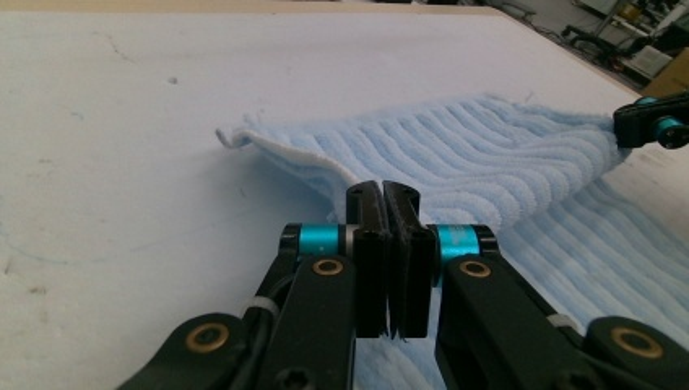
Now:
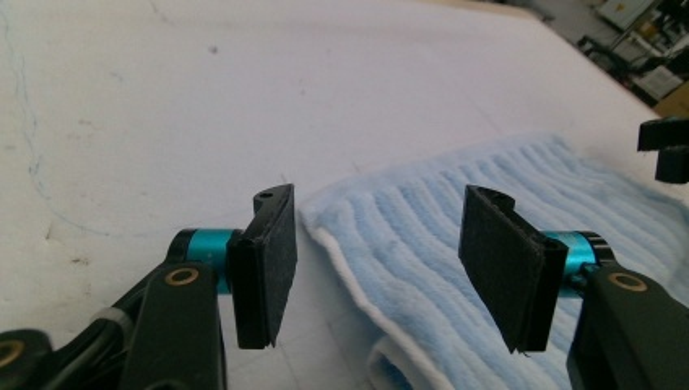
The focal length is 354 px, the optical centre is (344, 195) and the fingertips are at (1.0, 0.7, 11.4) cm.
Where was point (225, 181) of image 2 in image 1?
[184, 201]
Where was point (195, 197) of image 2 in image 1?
[155, 219]
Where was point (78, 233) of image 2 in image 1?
[36, 264]
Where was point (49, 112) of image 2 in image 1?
[9, 156]
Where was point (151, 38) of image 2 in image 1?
[112, 76]
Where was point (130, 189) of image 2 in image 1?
[89, 218]
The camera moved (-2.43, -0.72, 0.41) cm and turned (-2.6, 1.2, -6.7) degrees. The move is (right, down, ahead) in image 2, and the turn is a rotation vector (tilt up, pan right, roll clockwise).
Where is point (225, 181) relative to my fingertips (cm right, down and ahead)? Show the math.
Same point in image 1: (184, 201)
Lens distortion: small
Corrected for the turn = (184, 201) rotated by (2.6, -1.2, 6.7) degrees = (176, 166)
Shift in x = 176 − 225 = -49 px
Pixels from centre = 176 − 344 = -168 px
Depth = (focal length × move right − pixels from centre × move ahead) ÷ shift = (354 × (-2.43) − (-168) × 0.41) ÷ (-49) = (-860.22 − (-68.88)) ÷ (-49) = -791.34 ÷ (-49) = 16.1 cm
Right of the camera = (x − centre x) × depth ÷ focal length = (225 − 344) × 16.1 ÷ 354 = -5.4 cm
Down from the camera = (y − centre y) × depth ÷ focal length = (181 − 195) × 16.1 ÷ 354 = -0.6 cm
Offset = (right, down, depth) − fingertips = (-5.4, -0.6, 16.1) − (1.0, 0.7, 11.4) = (-6.4, -1.3, 4.7) cm
Is that point where the fingertips would close? no
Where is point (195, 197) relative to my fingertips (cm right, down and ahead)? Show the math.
Same point in image 1: (155, 219)
Lens distortion: small
Corrected for the turn = (155, 219) rotated by (2.6, -1.2, 6.7) degrees = (145, 180)
Shift in x = 145 − 195 = -50 px
Pixels from centre = 145 − 344 = -199 px
Depth = (focal length × move right − pixels from centre × move ahead) ÷ shift = (354 × (-2.43) − (-199) × 0.41) ÷ (-50) = (-860.22 − (-81.59)) ÷ (-50) = -778.63 ÷ (-50) = 15.6 cm
Right of the camera = (x − centre x) × depth ÷ focal length = (195 − 344) × 15.6 ÷ 354 = -6.6 cm
Down from the camera = (y − centre y) × depth ÷ focal length = (197 − 195) × 15.6 ÷ 354 = 0.1 cm
Offset = (right, down, depth) − fingertips = (-6.6, 0.1, 15.6) − (1.0, 0.7, 11.4) = (-7.6, -0.6, 4.2) cm
Is that point where the fingertips would close? no
